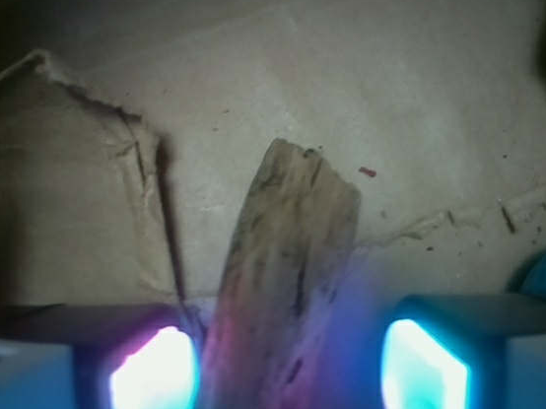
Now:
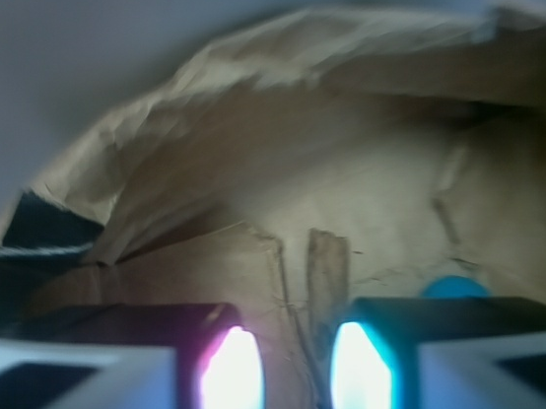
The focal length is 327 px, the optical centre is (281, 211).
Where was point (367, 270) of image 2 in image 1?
[390, 215]
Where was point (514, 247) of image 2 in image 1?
out of view
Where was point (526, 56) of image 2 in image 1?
out of view
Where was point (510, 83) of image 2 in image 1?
out of view
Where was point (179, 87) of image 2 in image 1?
out of view
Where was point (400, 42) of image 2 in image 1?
out of view
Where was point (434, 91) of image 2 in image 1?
out of view
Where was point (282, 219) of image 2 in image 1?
[175, 84]
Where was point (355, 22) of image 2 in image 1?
out of view
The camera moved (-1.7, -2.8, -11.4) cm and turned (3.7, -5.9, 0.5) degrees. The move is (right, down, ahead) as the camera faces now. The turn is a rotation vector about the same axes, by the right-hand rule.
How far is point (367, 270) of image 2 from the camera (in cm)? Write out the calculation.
Same point in image 1: (390, 215)
Lens distortion: small
Corrected for the turn = (390, 215) rotated by (-3.7, 5.9, -0.5) degrees = (429, 236)
Parallax in x = 429 - 367 = 62 px
Pixels from centre = 429 - 281 = 148 px
Depth = (focal length * move right - pixels from centre * move ahead) / parallax = (327 * (-1.7) - 148 * (-11.4)) / 62 = (-555.9 - (-1687.2)) / 62 = 1131.3 / 62 = 18.2 cm
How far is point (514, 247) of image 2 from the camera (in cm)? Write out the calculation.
Same point in image 1: out of view, so can't triangulate
Depth: about 17.7 cm
